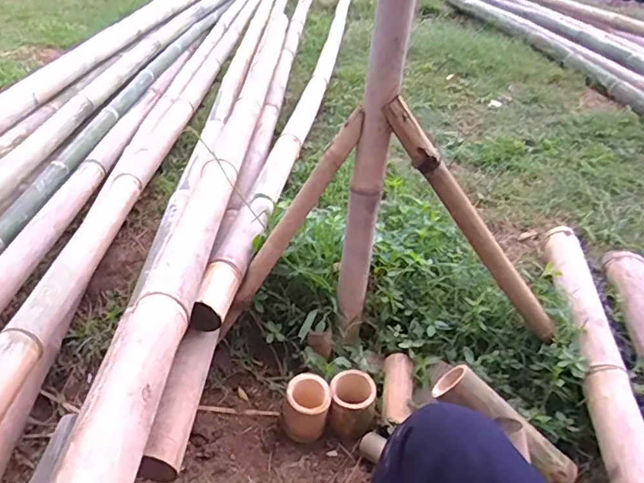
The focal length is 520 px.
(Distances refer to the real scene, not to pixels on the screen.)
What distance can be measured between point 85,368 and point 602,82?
2120 mm

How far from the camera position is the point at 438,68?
2308mm

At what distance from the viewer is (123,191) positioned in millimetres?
1209

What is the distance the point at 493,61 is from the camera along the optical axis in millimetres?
2345

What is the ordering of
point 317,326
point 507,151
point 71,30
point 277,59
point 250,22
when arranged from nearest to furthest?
point 317,326, point 507,151, point 277,59, point 71,30, point 250,22

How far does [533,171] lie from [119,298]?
124.6cm

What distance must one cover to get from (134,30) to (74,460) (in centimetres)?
207.5

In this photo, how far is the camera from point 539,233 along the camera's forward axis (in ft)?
4.412

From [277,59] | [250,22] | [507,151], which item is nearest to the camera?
[507,151]

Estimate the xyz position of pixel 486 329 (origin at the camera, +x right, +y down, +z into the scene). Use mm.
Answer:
(322, 173, 1033)

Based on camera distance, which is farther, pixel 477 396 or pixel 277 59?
pixel 277 59

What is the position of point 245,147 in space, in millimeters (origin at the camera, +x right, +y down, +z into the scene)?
(-207, -253, 1373)

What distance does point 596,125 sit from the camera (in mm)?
1831

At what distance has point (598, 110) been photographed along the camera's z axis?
192.9 cm

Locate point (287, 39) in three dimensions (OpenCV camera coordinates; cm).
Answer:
(-16.0, -91.8, 234.6)

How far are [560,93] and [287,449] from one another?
175.5 centimetres

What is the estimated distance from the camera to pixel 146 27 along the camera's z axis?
2230 millimetres

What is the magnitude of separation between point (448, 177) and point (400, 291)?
291 millimetres

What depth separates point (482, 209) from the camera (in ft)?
4.640

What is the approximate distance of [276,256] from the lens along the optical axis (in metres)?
0.964

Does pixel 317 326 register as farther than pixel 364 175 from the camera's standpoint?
Yes

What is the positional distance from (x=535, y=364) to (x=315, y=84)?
4.509ft

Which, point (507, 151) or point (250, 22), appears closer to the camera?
point (507, 151)
